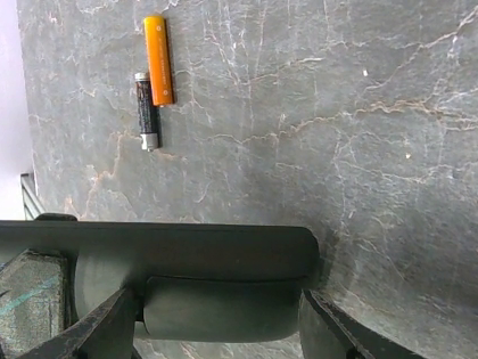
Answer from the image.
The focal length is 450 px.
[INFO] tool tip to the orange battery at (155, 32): 14.6 cm
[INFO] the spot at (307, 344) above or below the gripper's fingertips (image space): below
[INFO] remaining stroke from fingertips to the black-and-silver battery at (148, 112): 13.3 cm
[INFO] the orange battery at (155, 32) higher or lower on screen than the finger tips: higher
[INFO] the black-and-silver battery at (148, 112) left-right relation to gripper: left
